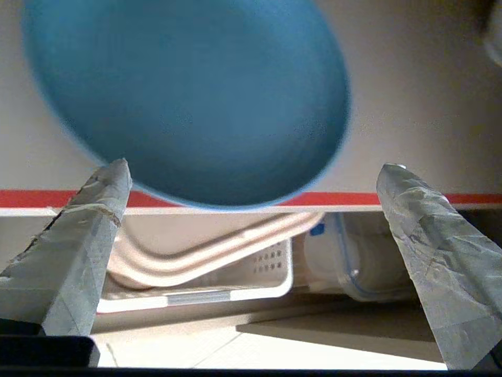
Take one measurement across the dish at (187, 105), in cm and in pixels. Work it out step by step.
True span ≈ 18.2 cm
Edge pixels: (48, 105), (350, 105)
Span in pixels = 350 − 48 = 302 px
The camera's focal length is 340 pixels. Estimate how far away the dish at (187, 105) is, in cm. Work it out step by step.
Distance from the camera = focal length × true span ÷ span in pixels = 340 × 18.2 ÷ 302 = 20.5 cm
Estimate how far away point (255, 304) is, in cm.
59.4
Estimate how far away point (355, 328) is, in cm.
37.1
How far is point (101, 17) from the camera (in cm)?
20.6
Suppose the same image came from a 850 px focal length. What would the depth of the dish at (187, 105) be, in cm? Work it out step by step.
Distance from the camera = focal length × true span ÷ span in pixels = 850 × 18.2 ÷ 302 = 51.2 cm
